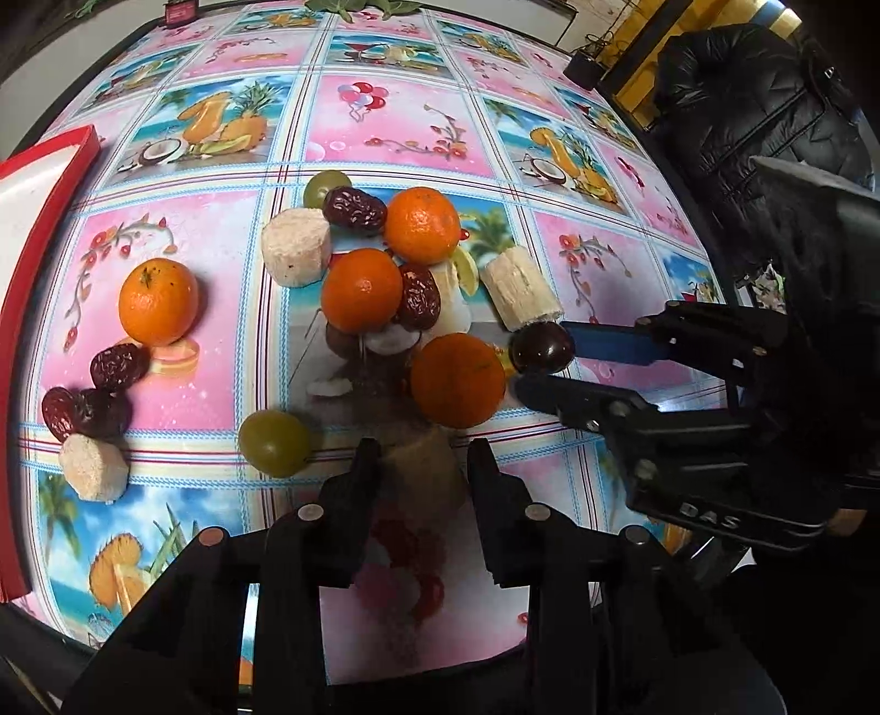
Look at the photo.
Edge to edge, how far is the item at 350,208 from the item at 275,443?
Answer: Roughly 0.08 m.
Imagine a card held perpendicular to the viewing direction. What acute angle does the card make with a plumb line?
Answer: Roughly 64°.
